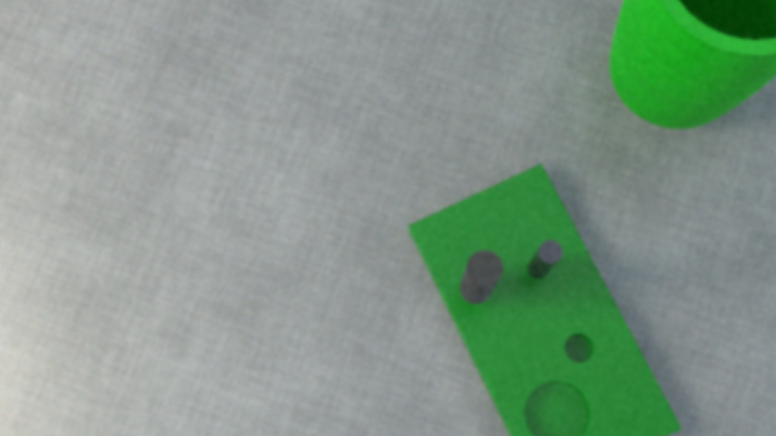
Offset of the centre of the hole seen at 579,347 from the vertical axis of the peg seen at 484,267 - 4.4 centimeters
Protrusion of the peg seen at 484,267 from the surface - 3.8 centimeters
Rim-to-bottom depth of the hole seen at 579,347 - 0.6 centimeters
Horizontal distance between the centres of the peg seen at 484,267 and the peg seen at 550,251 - 2.5 centimeters
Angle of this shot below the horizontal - 75°
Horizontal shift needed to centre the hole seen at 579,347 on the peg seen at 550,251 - 3.4 centimeters
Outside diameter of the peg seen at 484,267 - 1.2 centimeters
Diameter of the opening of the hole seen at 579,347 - 1.1 centimeters
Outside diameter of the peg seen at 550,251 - 0.8 centimeters
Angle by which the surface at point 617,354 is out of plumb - 90°
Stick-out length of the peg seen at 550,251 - 2.8 centimeters
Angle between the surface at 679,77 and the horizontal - 88°
